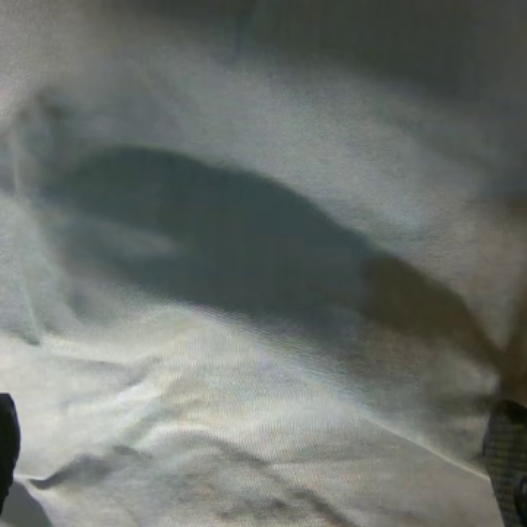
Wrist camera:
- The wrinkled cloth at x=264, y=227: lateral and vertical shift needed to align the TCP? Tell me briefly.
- The move is 0.3 centimetres right and 3.1 centimetres up.
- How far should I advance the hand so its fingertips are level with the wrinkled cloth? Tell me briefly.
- Roughly 3.6 centimetres.
